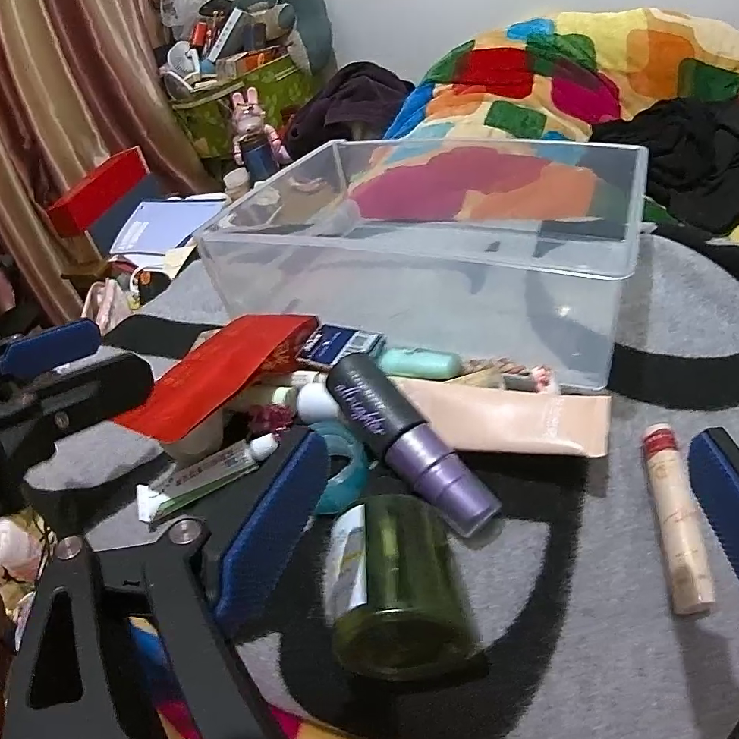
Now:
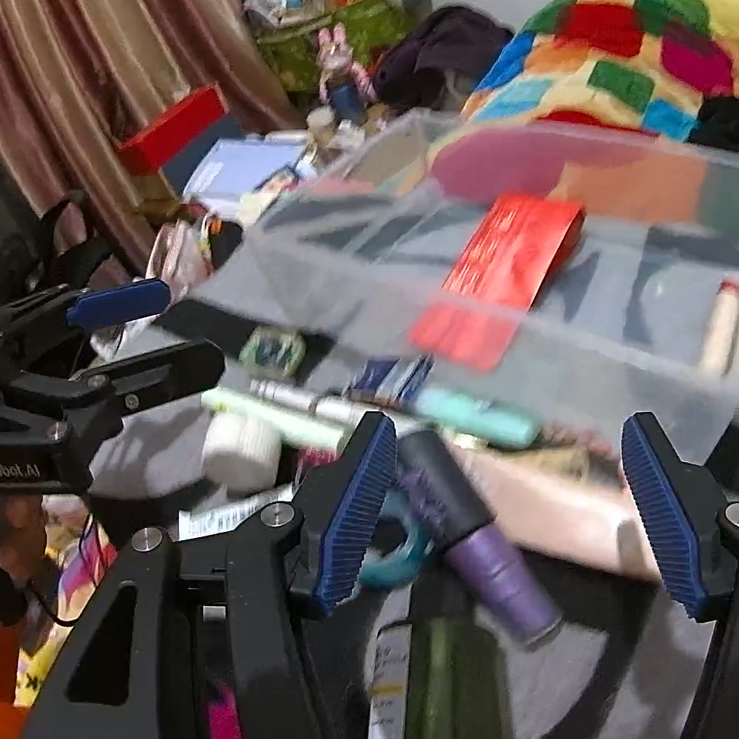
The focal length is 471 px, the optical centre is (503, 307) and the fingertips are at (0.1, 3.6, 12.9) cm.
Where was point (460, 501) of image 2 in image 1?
[394, 407]
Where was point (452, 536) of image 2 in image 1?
[390, 436]
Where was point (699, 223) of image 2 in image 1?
[587, 214]
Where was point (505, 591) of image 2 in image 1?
[442, 481]
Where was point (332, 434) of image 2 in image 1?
[278, 392]
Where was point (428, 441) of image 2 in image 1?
[362, 361]
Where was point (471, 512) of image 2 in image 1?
[405, 415]
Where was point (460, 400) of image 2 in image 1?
[388, 352]
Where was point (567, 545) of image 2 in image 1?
[496, 440]
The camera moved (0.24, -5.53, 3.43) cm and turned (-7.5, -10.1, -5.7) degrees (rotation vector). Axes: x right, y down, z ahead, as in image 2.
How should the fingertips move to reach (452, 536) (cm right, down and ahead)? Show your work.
In image 1: (390, 436)
Lens distortion: too large to triangulate
Estimated depth: about 14.4 cm
Right of the camera: about -1.7 cm
Down from the camera: about 7.7 cm
From the fingertips = (right, down, depth) - fingertips = (-1.7, 7.7, 14.4) - (0.1, 3.6, 12.9) = (-1.8, 4.1, 1.5) cm
Would closing now pinch that exact spot? no
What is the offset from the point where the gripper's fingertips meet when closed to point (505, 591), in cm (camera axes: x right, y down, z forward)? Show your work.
In image 1: (442, 481)
Lens distortion: too large to triangulate
Estimated depth: about 13.7 cm
Right of the camera: about 0.1 cm
Down from the camera: about 9.5 cm
From the fingertips = (right, down, depth) - fingertips = (0.1, 9.5, 13.7) - (0.1, 3.6, 12.9) = (0.0, 5.9, 0.8) cm
Would closing now pinch that exact spot? no
